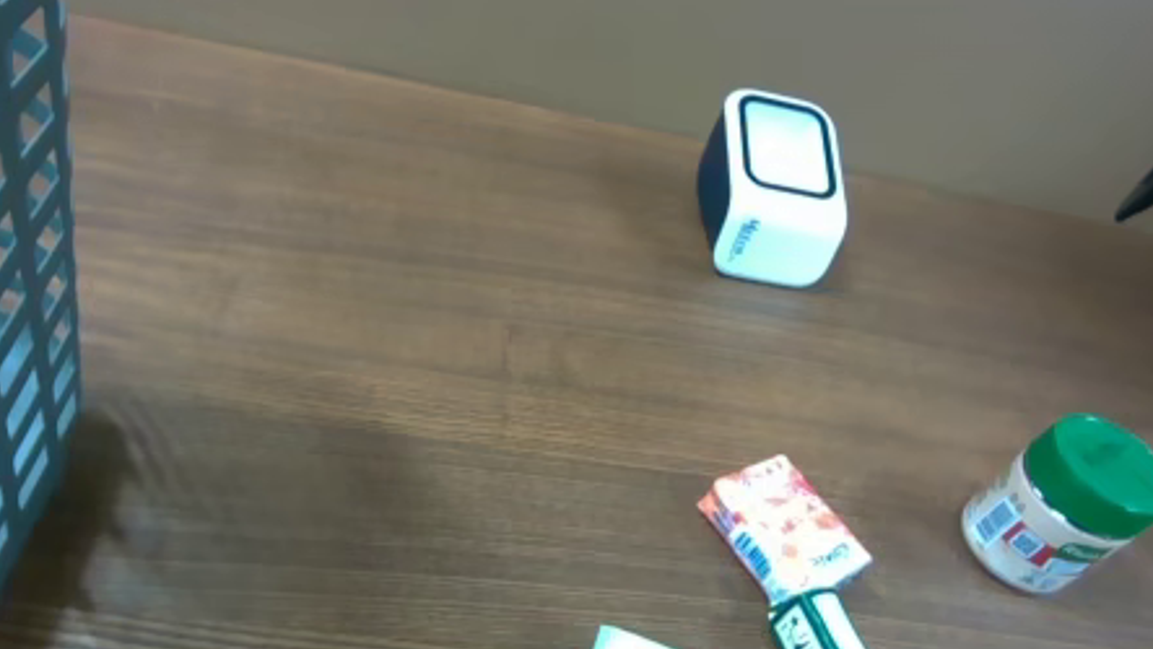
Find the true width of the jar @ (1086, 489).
Somewhere near 2.6in.
